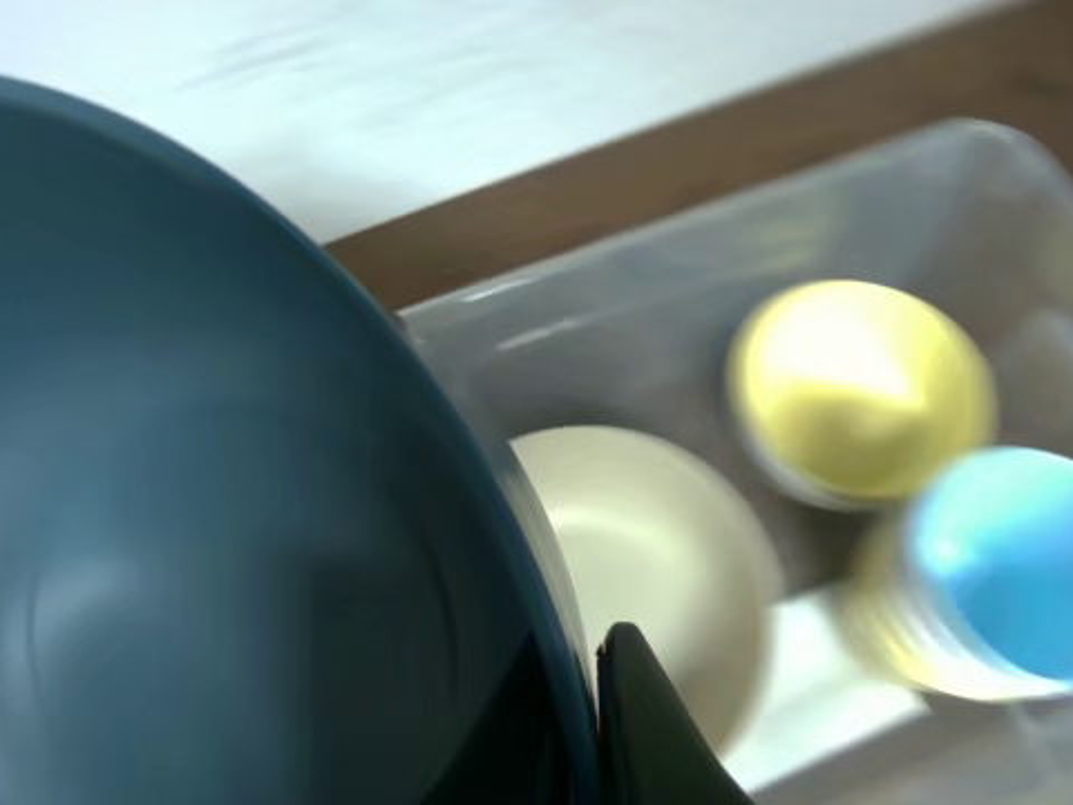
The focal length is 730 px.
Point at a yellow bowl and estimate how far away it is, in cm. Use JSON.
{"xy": [859, 376], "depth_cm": 40.8}
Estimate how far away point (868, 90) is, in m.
0.54
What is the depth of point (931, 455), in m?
0.36
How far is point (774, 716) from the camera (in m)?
0.36
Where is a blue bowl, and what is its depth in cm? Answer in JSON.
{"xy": [1047, 571], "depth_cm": 28.1}
